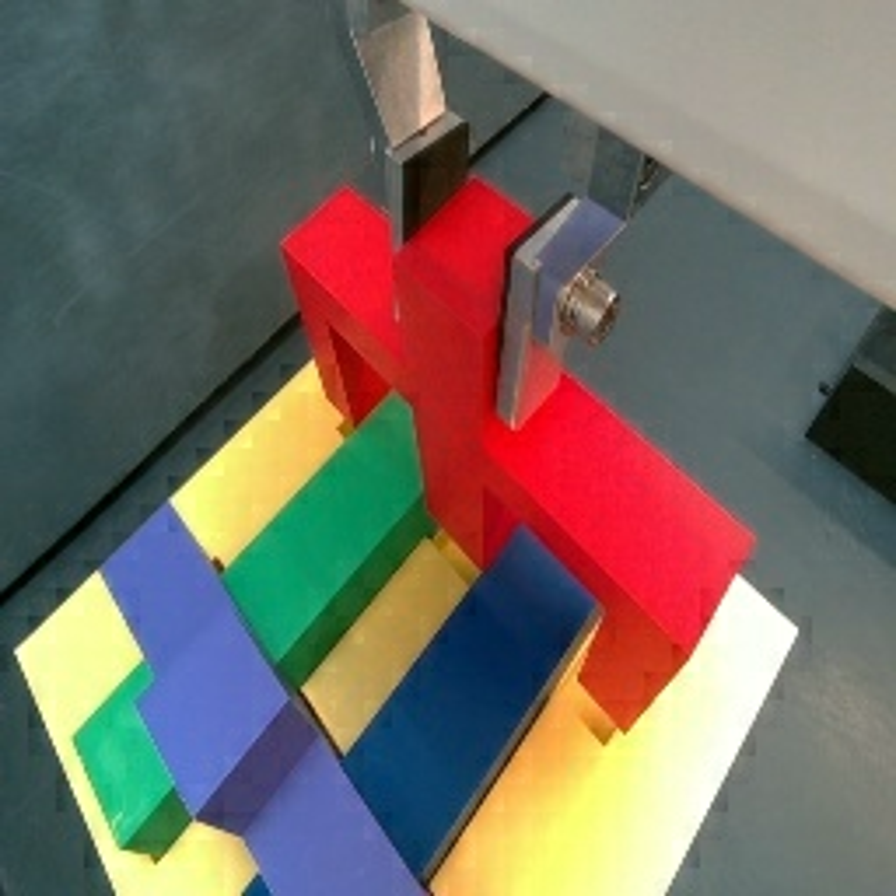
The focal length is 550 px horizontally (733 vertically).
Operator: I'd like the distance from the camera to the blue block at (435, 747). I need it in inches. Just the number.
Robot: 7.2
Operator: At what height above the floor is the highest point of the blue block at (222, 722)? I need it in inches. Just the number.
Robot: 5.1
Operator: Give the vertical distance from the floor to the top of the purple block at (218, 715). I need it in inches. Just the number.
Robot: 5.1
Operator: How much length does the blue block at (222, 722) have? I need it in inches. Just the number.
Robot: 3.6
